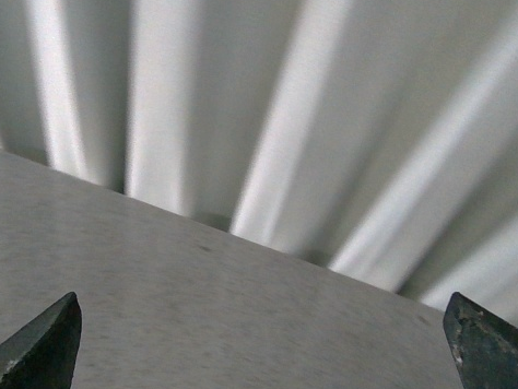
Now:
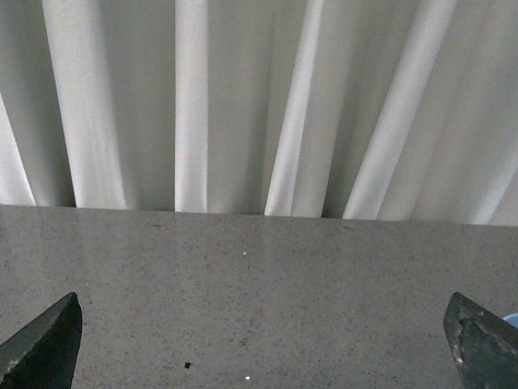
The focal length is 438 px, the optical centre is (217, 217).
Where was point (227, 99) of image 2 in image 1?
[329, 141]
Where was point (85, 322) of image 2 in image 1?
[90, 359]
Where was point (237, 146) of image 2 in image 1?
[323, 191]
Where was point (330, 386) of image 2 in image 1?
out of view
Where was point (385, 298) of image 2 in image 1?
out of view
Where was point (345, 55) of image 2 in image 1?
[504, 138]
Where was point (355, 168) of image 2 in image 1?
[457, 256]
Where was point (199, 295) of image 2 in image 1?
[224, 366]
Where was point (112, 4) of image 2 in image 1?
out of view
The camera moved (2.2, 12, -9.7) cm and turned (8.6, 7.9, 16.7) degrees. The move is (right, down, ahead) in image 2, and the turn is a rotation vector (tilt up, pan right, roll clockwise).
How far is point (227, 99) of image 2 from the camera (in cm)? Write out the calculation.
Match in image 1: (329, 141)
Lens distortion: small
With the camera's turn undone = (329, 141) rotated by (-8.6, -7.9, -16.7) degrees = (250, 188)
Disparity in y = 188 - 99 = 89 px
Pixels from centre = 188 - 217 = -29 px
Depth = (focal length × move down - pixels from centre × move ahead) / disparity = (438 × 12 - (-29) × (-9.7)) / 89 = (5256 - 281.3) / 89 = 4974.7 / 89 = 55.9 cm
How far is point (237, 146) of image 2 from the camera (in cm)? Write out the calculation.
Match in image 1: (323, 191)
Lens distortion: small
With the camera's turn undone = (323, 191) rotated by (-8.6, -7.9, -16.7) degrees = (259, 236)
Disparity in y = 236 - 146 = 90 px
Pixels from centre = 236 - 217 = 19 px
Depth = (focal length × move down - pixels from centre × move ahead) / disparity = (438 × 12 - 19 × (-9.7)) / 90 = (5256 - (-184.3)) / 90 = 5440.3 / 90 = 60.4 cm
